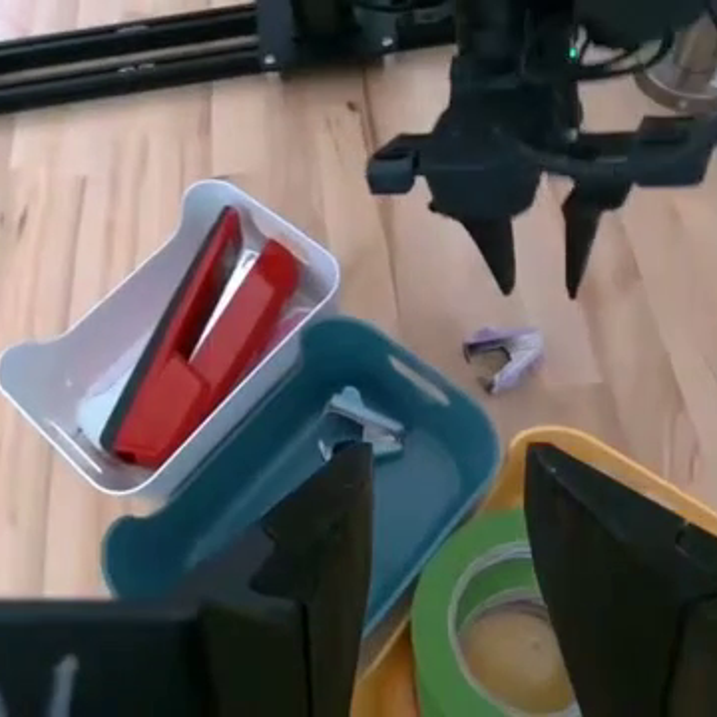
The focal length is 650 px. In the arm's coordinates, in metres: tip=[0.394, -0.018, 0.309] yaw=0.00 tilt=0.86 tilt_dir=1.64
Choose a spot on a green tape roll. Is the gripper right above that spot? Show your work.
Green tape roll: pixel (478, 586)
Going straight down, the gripper lands at: (459, 636)
Gap right in the picture ≈ 0.011 m
Gap up in the picture ≈ 0.026 m
Picture right, in the arm's axes = (cos(yaw), sin(yaw)) = (cos(0.00), sin(0.00)) = (1.000, 0.000)
Picture up, in the arm's axes = (-sin(yaw), cos(yaw)) = (0.000, 1.000)
Move = gap right × picture right + gap up × picture up = 0.011 × (1.000, 0.000) + 0.026 × (0.000, 1.000) = (0.011, 0.026) m
Target = tip + move = (0.394, -0.018) + (0.011, 0.026) = (0.405, 0.008) m
Distance to move = √(0.011² + 0.026²) = 0.028 m
Lined up (within 0.02 m)? 0.028 ≥ 0.02, so no
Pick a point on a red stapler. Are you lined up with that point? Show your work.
Red stapler: pixel (232, 297)
Going straight down, the gripper lands at: (459, 636)
Gap right in the picture ≈ -0.137 m
Gap up in the picture ≈ 0.205 m
Picture right, in the arm's axes = (cos(yaw), sin(yaw)) = (cos(0.00), sin(0.00)) = (1.000, 0.000)
Picture up, in the arm's axes = (-sin(yaw), cos(yaw)) = (0.000, 1.000)
Move = gap right × picture right + gap up × picture up = -0.137 × (1.000, 0.000) + 0.205 × (0.000, 1.000) = (-0.137, 0.205) m
Target = tip + move = (0.394, -0.018) + (-0.137, 0.205) = (0.257, 0.187) m
Distance to move = √((-0.137)² + 0.205²) = 0.247 m
Lined up (within 0.02 m)? 0.247 ≥ 0.02, so no
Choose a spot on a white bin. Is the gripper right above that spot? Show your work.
White bin: pixel (54, 371)
Going straight down, the gripper lands at: (459, 636)
Gap right in the picture ≈ -0.258 m
Gap up in the picture ≈ 0.166 m
Picture right, in the arm's axes = (cos(yaw), sin(yaw)) = (cos(0.00), sin(0.00)) = (1.000, 0.000)
Picture up, in the arm's axes = (-sin(yaw), cos(yaw)) = (0.000, 1.000)
Move = gap right × picture right + gap up × picture up = -0.258 × (1.000, 0.000) + 0.166 × (0.000, 1.000) = (-0.258, 0.166) m
Target = tip + move = (0.394, -0.018) + (-0.258, 0.166) = (0.136, 0.148) m
Distance to move = √((-0.258)² + 0.166²) = 0.307 m
Lined up (within 0.02 m)? 0.307 ≥ 0.02, so no
